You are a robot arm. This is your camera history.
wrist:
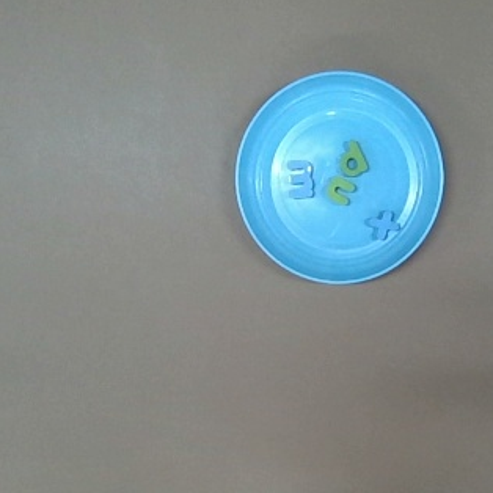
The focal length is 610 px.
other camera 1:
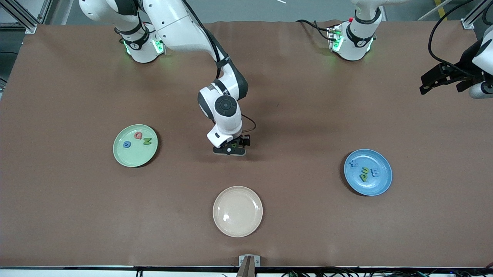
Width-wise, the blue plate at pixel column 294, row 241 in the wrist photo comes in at 19.9 cm.
